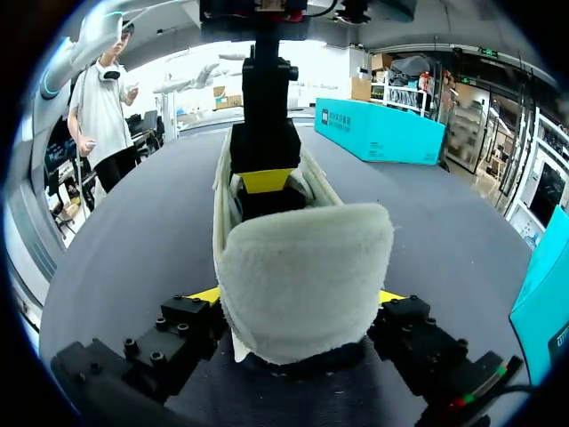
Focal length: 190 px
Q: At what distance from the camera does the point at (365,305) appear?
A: 2.5 in
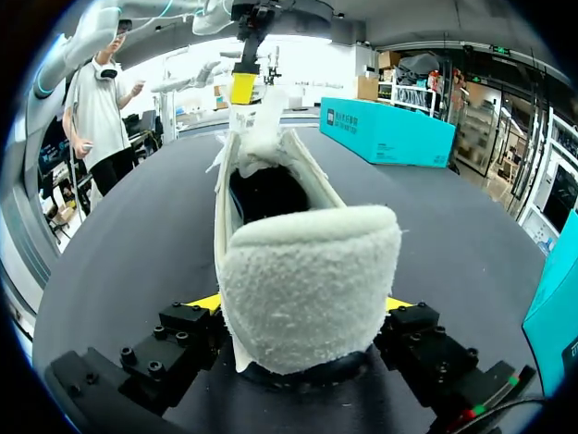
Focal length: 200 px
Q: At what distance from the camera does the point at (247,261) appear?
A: 2.0 in
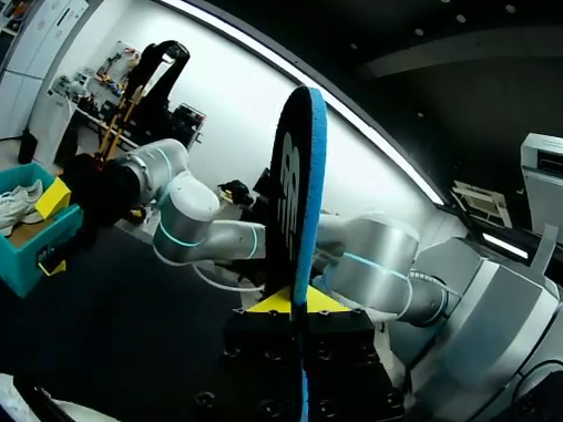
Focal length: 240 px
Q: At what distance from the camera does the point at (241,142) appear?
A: 117.3 in
